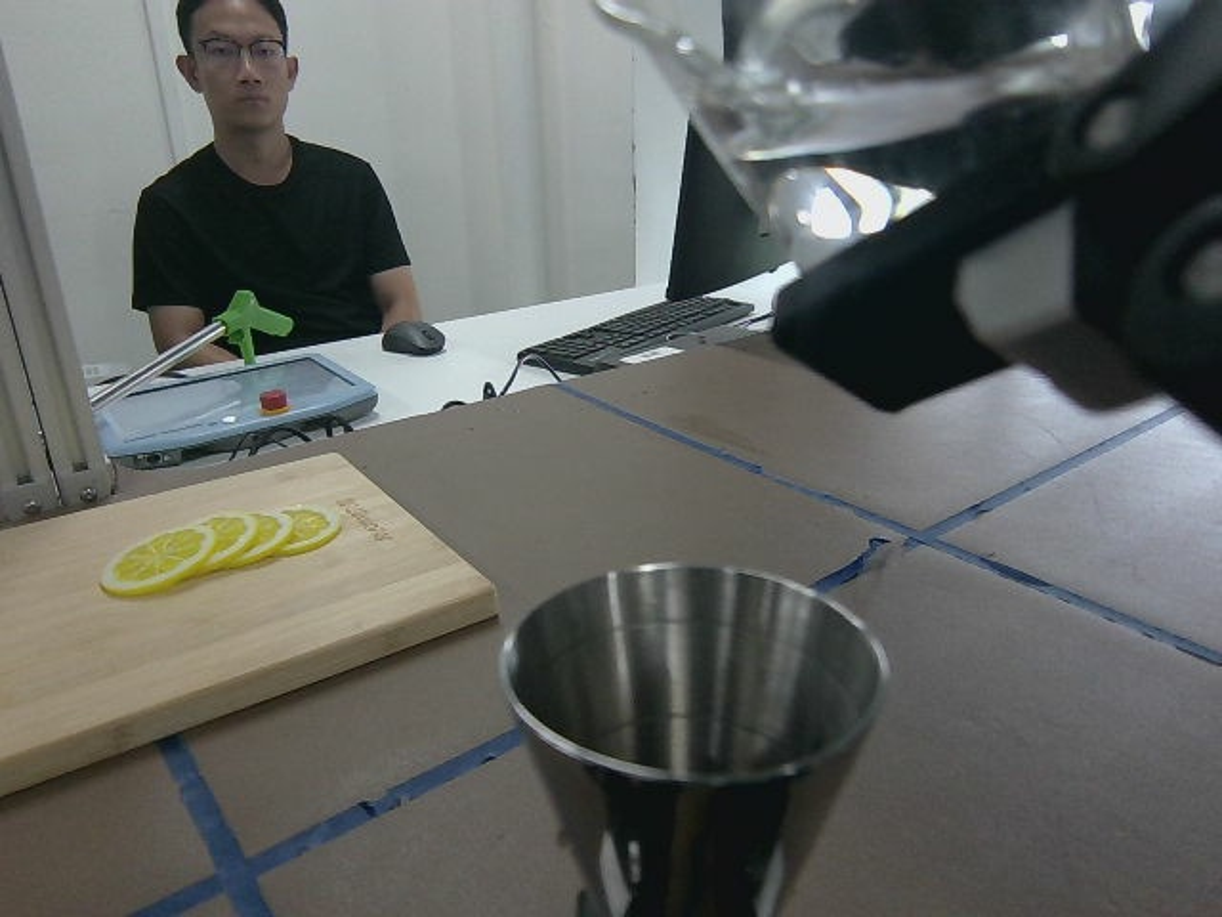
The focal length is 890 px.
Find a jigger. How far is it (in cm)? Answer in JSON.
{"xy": [694, 705], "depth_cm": 14.4}
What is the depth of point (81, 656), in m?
0.40
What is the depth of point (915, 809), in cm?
32.9
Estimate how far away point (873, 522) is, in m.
0.55
